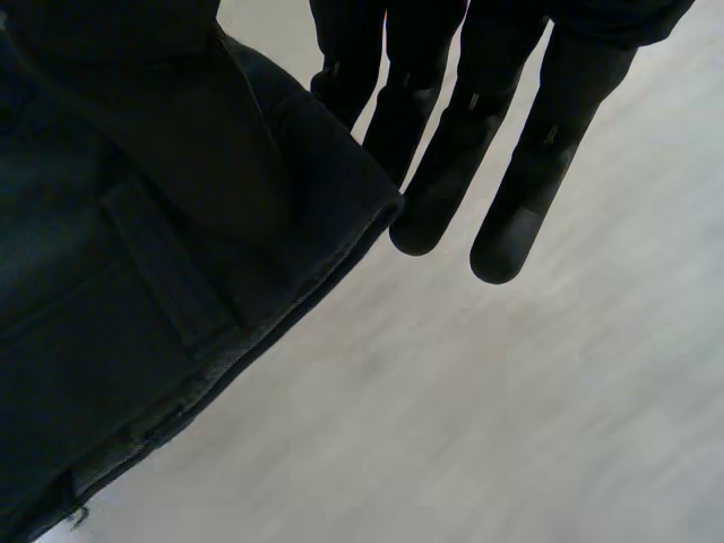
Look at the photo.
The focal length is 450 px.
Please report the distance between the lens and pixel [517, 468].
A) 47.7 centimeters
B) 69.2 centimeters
A
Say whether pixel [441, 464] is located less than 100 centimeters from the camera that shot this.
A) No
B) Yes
B
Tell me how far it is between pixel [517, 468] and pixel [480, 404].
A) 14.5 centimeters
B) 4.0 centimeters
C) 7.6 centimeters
C
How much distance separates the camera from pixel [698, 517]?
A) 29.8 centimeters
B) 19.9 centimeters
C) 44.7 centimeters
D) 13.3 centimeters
C
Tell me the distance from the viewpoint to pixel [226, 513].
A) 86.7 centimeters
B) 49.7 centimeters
B
